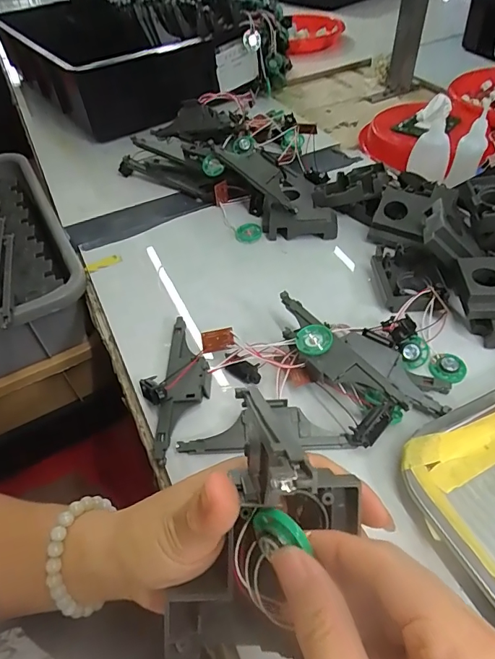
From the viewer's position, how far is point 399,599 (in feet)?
0.425

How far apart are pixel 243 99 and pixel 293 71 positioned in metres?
0.365

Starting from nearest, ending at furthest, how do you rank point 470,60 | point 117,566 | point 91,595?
point 117,566 → point 91,595 → point 470,60

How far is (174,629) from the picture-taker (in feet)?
0.577

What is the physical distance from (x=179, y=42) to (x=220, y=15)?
9.7cm

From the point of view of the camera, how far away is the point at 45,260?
49.1cm

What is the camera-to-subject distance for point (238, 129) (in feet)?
1.740

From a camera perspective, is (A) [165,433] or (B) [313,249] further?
(B) [313,249]

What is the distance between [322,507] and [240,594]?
0.050 m

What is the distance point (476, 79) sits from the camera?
715mm

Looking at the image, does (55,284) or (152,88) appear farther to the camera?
(152,88)

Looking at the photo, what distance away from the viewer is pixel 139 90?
68.7 centimetres

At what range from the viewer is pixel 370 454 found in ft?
1.018

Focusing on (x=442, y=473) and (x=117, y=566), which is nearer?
(x=117, y=566)

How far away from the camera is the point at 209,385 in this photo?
0.353 meters

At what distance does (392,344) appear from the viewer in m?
0.348

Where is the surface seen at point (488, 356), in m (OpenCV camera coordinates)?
(0.206, 0.024, 0.370)

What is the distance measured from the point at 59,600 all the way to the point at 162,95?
724mm

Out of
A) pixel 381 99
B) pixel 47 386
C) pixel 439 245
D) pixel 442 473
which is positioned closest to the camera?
pixel 442 473

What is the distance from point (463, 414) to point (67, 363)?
0.400m

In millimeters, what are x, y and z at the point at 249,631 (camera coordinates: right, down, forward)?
(1, 129, 179)

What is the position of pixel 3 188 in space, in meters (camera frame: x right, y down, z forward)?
(-0.346, -0.201, 0.620)

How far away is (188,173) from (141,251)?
0.485 feet
